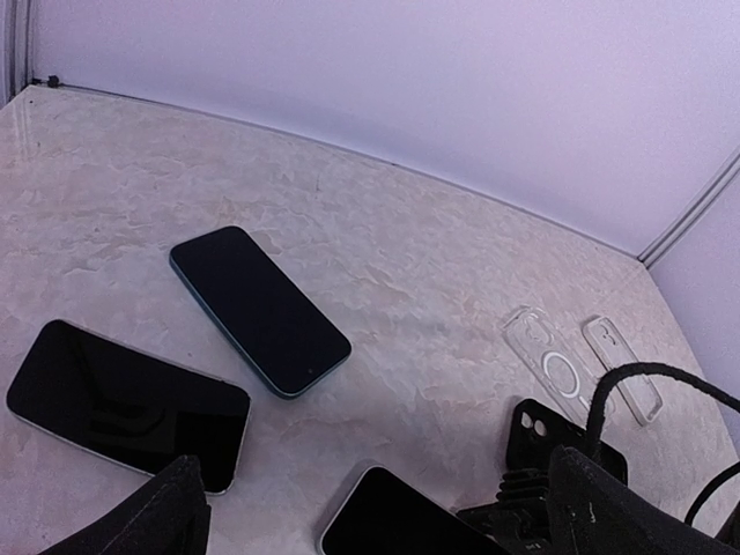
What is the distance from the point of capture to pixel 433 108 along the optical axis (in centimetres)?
50.0

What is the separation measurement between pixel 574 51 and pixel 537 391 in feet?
1.426

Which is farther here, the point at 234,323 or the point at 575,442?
the point at 575,442

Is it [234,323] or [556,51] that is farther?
[556,51]

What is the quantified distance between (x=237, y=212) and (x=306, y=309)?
0.119 metres

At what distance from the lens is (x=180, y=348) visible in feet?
0.802

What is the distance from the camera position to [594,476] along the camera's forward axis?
73 mm

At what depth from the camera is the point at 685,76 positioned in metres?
0.465

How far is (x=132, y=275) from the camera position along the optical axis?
0.261 metres

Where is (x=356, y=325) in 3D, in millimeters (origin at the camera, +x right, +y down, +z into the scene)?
(-12, 37, 321)

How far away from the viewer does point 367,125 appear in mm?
512

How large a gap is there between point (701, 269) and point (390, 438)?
0.804 meters

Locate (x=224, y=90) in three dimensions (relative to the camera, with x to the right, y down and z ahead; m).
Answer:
(-0.180, -0.229, 0.443)

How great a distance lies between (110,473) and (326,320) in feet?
0.601

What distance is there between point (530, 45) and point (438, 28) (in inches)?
4.93

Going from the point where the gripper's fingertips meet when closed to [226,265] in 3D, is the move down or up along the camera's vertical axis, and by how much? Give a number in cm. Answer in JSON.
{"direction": "up", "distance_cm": 6.0}

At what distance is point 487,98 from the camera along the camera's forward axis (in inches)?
19.49

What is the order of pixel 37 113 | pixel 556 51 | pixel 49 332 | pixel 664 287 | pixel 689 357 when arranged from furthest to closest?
pixel 664 287 → pixel 689 357 → pixel 556 51 → pixel 37 113 → pixel 49 332

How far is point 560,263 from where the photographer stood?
21.67 inches

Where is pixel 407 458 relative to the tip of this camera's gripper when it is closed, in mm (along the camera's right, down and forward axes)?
(23, 73, 167)

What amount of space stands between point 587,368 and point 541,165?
1.086 ft

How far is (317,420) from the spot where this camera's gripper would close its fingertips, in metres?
0.170

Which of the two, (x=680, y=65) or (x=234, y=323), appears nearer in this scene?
(x=234, y=323)

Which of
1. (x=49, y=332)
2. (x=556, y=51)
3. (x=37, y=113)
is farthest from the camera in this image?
(x=556, y=51)

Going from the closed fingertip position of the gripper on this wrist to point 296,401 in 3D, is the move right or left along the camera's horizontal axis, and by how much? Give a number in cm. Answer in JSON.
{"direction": "left", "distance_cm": 5.1}

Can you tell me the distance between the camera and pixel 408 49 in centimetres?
43.4

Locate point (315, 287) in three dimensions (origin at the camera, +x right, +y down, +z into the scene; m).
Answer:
(-0.046, 0.008, 0.329)
